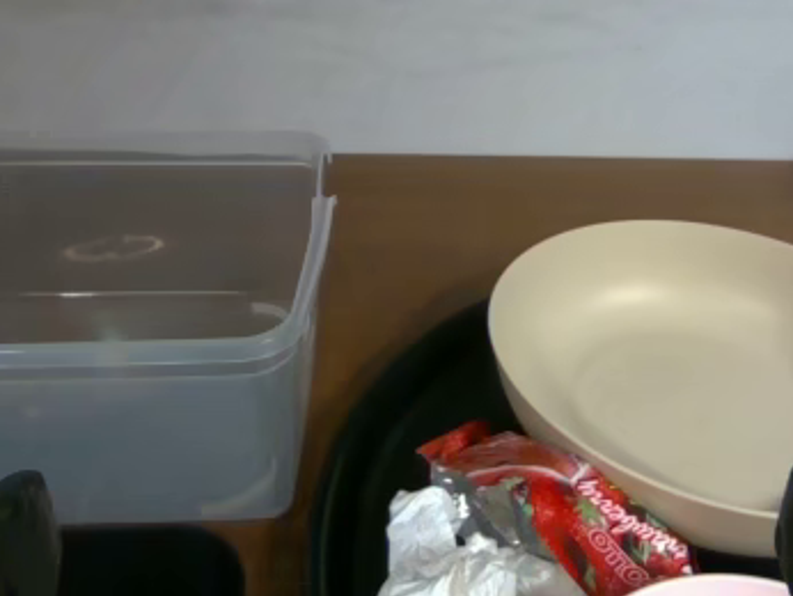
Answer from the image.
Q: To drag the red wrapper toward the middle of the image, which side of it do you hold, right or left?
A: Left
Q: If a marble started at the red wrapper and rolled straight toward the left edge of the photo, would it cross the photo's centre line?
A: Yes
